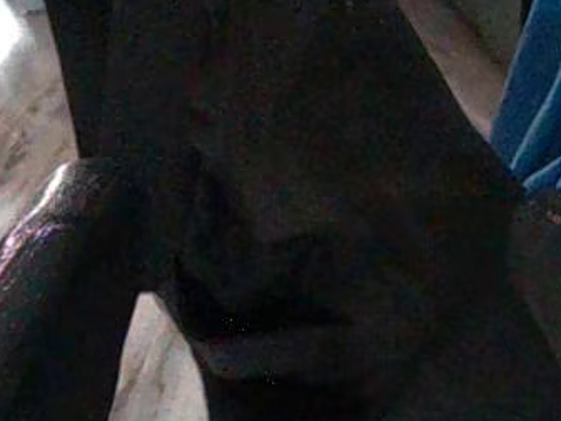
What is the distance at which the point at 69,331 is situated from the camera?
0.228 ft

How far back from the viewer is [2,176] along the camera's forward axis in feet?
3.699

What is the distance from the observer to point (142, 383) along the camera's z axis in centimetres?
87.2

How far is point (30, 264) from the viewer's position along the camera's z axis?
0.228ft

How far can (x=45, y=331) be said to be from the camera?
6.5 cm

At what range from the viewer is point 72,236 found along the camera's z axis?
7.4 cm

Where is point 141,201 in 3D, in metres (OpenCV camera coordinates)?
(-0.019, -0.001, 0.095)

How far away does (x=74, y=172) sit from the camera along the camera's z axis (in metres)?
0.088

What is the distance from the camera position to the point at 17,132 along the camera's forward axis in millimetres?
1199

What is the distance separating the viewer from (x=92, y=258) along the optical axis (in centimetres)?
7.6
